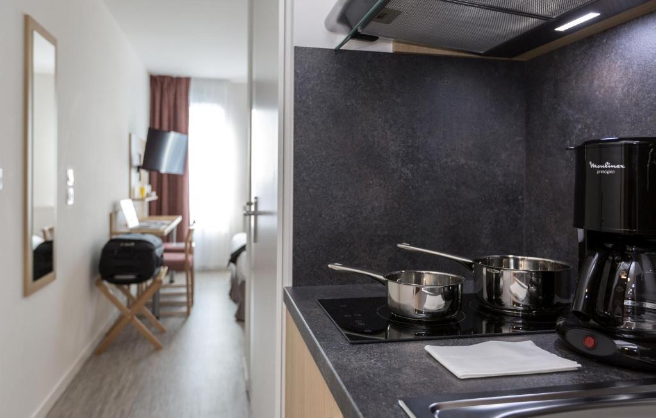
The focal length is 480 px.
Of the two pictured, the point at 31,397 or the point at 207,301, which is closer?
the point at 31,397

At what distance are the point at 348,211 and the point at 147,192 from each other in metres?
5.56

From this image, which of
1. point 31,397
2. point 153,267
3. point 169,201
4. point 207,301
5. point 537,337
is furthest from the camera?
point 169,201

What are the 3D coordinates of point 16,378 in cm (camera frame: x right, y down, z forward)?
(-148, 81, 229)

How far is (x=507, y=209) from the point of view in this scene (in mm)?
1496

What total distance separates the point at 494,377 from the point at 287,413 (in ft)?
2.42

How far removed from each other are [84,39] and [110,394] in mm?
2521

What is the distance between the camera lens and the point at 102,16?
4.19 m

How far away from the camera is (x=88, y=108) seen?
3613 mm

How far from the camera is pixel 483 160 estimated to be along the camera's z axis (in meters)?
1.48

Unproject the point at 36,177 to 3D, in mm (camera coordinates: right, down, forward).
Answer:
(-1531, -165, 2531)

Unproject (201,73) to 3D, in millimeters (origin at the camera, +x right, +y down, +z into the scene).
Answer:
(-1851, -1987, 7043)

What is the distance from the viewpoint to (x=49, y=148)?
2.71 m

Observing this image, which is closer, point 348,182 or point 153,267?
point 348,182

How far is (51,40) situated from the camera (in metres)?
2.76

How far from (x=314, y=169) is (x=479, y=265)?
51 cm

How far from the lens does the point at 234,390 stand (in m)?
3.00

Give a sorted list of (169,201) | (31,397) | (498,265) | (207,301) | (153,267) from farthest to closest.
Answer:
(169,201)
(207,301)
(153,267)
(31,397)
(498,265)

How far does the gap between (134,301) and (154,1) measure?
2.61 meters

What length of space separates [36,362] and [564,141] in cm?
271

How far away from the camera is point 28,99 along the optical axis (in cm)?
240

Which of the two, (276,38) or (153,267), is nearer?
(276,38)

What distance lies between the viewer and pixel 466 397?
66 cm
